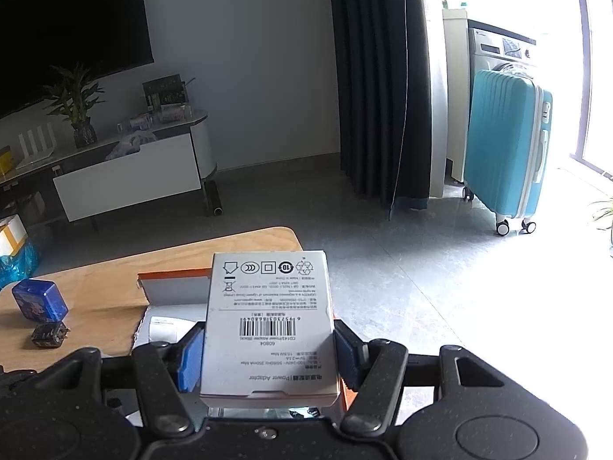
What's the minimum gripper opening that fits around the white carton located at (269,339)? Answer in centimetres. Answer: Approx. 5.0 cm.
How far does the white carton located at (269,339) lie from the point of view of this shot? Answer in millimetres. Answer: Approx. 123 mm.
